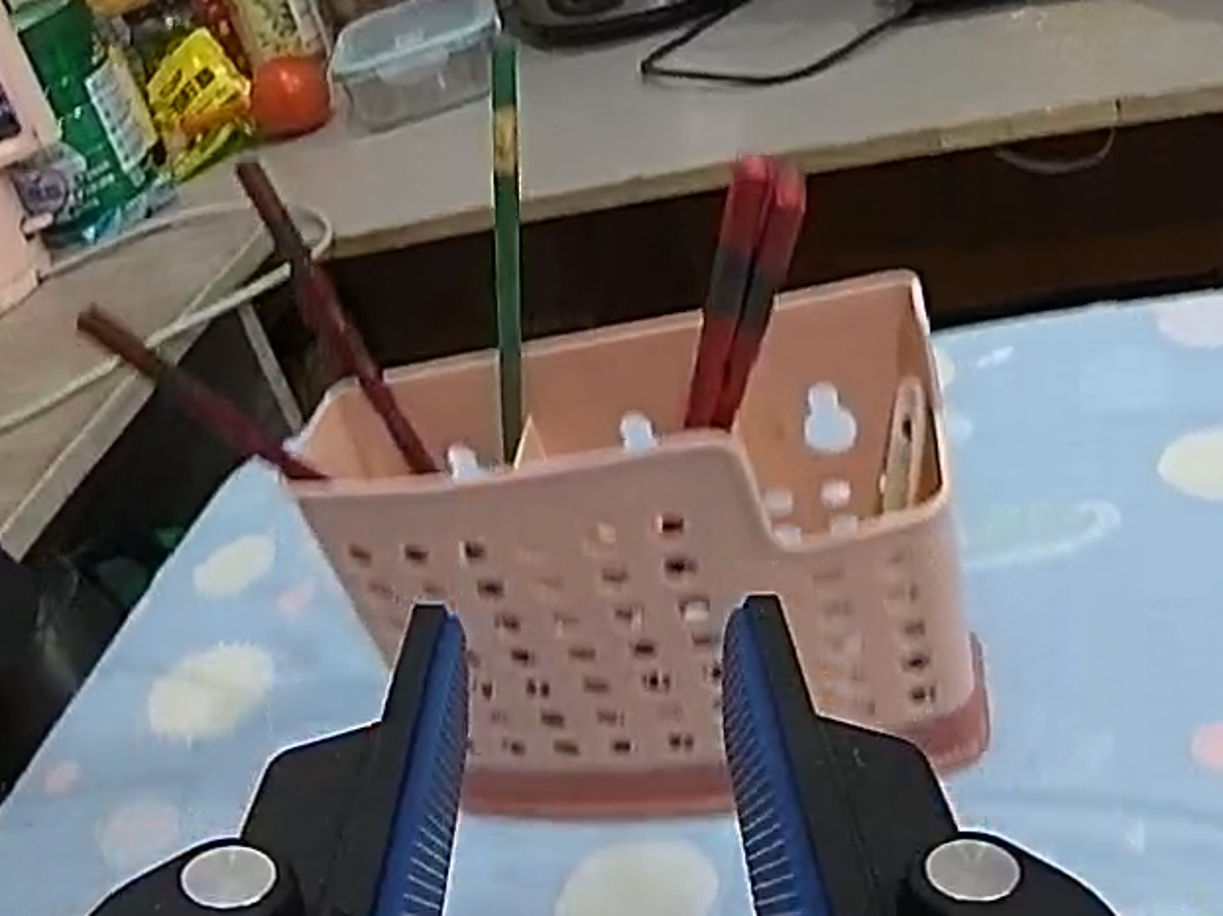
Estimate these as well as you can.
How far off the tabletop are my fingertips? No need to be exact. 9 inches.
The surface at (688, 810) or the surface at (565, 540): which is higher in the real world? The surface at (565, 540).
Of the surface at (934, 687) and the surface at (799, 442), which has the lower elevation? The surface at (934, 687).
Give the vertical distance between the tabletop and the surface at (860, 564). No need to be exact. 4 inches.
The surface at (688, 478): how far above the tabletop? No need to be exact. 5 inches.
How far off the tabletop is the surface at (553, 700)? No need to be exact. 2 inches.
